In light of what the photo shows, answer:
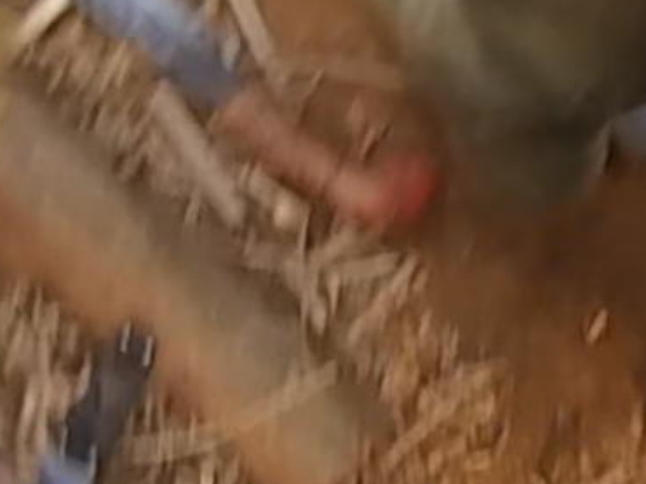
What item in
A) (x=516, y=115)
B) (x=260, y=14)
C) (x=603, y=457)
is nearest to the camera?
(x=516, y=115)

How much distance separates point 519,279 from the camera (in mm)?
710

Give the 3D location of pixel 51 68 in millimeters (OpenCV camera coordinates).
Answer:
(-164, -104, 714)

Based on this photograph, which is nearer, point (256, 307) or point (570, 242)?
point (256, 307)

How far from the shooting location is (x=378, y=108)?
746 mm

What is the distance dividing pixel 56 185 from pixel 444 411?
25.2 cm

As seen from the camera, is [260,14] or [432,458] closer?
[432,458]

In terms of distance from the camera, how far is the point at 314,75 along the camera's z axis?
0.74 metres

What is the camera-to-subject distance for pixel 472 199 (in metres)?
0.73

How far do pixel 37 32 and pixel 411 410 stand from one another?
0.32 metres

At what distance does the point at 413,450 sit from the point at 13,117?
0.952 ft

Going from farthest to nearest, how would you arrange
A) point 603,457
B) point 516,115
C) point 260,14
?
point 260,14 → point 603,457 → point 516,115

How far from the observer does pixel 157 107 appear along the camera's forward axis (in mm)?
721

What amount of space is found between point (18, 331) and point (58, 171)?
0.09m

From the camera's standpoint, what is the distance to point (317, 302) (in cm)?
68.5

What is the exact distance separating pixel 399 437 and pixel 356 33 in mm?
262

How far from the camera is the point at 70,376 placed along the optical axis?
642mm

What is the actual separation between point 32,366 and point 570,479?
312mm

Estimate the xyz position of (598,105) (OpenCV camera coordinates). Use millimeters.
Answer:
(137, -68, 597)

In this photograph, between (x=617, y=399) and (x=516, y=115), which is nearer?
(x=516, y=115)

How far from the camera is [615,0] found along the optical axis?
537 millimetres

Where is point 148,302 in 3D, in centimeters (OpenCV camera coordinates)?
(-9.1, 3.1, 61.9)

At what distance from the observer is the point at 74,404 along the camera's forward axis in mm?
639
